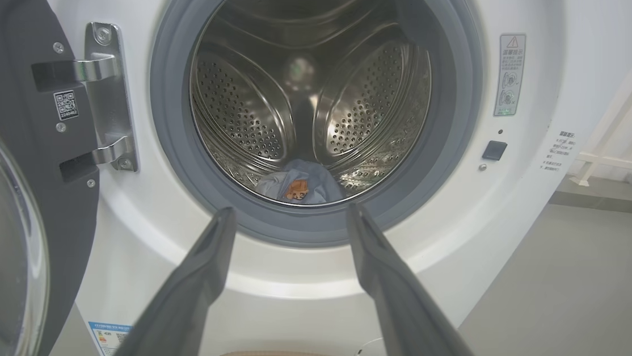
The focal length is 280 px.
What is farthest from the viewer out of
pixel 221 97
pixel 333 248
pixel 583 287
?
pixel 583 287

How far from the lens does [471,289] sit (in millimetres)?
421

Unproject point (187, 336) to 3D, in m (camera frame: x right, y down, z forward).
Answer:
(-0.031, 0.038, 0.064)

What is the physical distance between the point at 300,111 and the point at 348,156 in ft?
0.55

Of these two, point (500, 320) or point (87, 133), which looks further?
point (500, 320)

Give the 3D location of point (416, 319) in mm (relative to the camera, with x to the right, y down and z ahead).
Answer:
(23, 32, 63)

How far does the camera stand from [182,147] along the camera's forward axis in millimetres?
283

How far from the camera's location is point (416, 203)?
1.161ft

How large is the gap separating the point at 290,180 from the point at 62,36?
0.38 m

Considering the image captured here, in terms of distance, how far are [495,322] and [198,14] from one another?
2.877ft

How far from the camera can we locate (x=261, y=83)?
60.1 cm

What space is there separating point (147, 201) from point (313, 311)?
0.890 ft

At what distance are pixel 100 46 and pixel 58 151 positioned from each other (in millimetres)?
98

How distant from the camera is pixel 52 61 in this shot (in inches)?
7.05

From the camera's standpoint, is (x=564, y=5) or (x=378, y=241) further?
(x=564, y=5)

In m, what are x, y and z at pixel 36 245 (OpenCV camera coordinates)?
(-0.133, 0.032, 0.119)

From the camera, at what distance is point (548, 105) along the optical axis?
0.966 ft

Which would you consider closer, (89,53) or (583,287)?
(89,53)

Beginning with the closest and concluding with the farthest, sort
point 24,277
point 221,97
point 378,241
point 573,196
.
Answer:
1. point 378,241
2. point 24,277
3. point 221,97
4. point 573,196

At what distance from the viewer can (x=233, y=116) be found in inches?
24.61

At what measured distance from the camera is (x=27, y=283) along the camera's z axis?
0.12 meters

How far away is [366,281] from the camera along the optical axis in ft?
0.27

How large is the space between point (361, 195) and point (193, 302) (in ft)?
1.14
